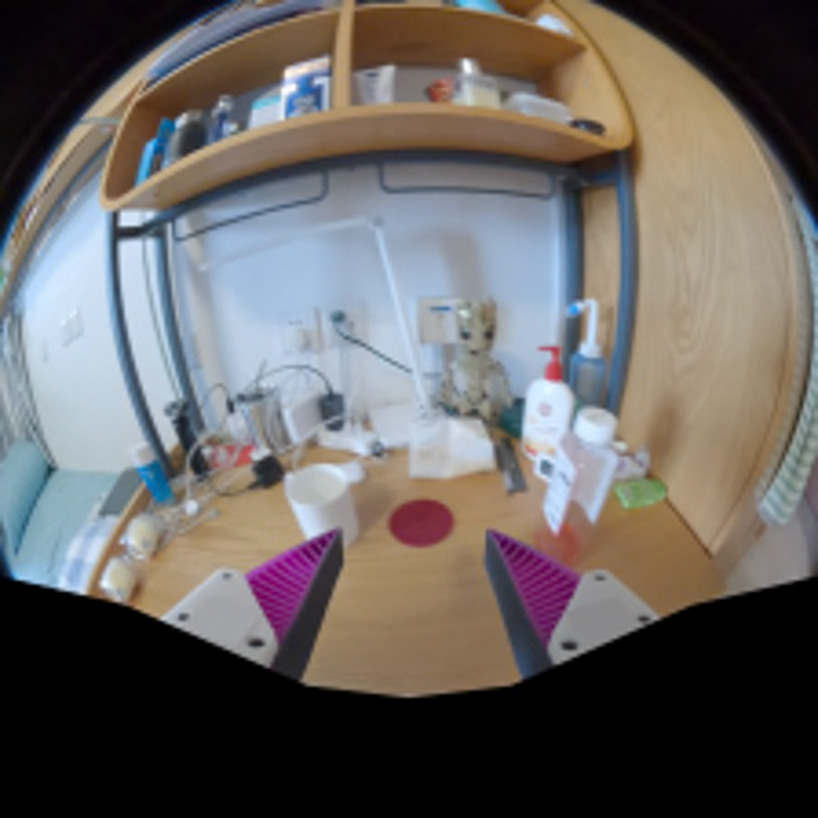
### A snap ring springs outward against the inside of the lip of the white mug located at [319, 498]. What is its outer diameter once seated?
approximately 7.3cm

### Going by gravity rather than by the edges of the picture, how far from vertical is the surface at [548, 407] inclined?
approximately 1°

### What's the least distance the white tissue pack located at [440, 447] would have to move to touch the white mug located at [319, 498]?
approximately 10.6cm

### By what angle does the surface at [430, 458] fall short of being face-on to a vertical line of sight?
approximately 74°

